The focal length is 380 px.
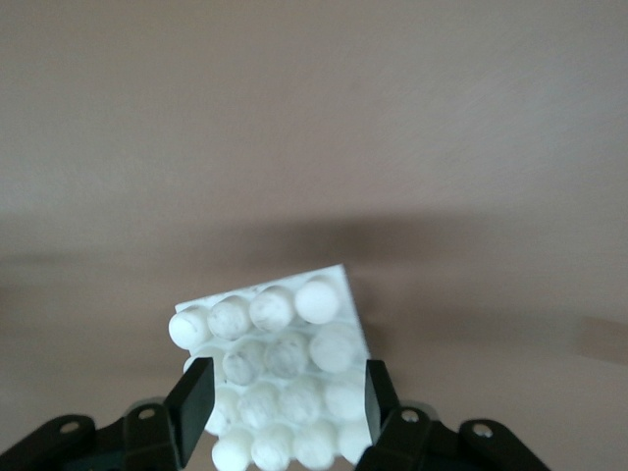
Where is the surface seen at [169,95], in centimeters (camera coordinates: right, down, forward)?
(-10.0, -9.6, 25.7)

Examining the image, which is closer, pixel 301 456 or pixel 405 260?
pixel 301 456

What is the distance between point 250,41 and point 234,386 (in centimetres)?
20.1

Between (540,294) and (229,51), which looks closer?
(540,294)

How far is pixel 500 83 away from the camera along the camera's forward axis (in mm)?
201

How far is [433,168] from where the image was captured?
21.7cm

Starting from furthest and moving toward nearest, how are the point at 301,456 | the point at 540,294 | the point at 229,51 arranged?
the point at 229,51, the point at 540,294, the point at 301,456

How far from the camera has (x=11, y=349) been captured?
33.4 centimetres

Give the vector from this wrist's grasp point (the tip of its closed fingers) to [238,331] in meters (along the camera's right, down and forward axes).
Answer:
(-0.023, -0.018, 0.004)

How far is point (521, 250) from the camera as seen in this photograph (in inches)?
8.24

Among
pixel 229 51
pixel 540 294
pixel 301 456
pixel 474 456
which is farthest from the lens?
pixel 229 51

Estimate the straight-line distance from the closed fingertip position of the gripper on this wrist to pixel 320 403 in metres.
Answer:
0.019

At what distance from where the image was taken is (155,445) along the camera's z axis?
0.094 meters

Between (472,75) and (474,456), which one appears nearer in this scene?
(474,456)

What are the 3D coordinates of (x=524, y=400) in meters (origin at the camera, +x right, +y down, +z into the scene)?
(0.121, 0.096, 0.219)

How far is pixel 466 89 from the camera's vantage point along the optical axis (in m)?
0.206

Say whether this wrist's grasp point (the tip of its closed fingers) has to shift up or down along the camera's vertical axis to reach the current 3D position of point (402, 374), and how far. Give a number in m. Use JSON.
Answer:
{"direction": "down", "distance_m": 0.026}

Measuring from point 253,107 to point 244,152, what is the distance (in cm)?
2.9

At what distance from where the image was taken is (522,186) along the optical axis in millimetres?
205

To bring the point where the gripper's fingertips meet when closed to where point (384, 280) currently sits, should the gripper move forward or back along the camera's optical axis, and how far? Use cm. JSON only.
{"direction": "forward", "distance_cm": 7.0}

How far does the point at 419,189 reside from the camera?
0.723 feet

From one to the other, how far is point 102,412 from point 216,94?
0.272m

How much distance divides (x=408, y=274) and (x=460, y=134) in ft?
0.279

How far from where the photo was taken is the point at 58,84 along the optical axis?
282 mm

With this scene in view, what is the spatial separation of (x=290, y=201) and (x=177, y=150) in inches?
3.54

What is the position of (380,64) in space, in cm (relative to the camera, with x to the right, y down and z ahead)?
(3.6, -9.9, 21.7)

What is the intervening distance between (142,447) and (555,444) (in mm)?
230
